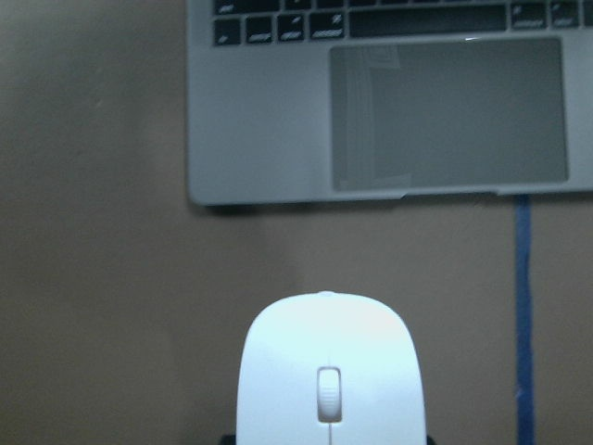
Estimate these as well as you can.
(1) how far away is pixel (x=551, y=74) from the camera in this shot
Solution: 25.7 cm.
(2) what is distance of pixel (x=561, y=268) to the camera
Solution: 25.4 cm.
(3) Pixel (x=251, y=397) is how far from the camera?
Solution: 12.8 cm.
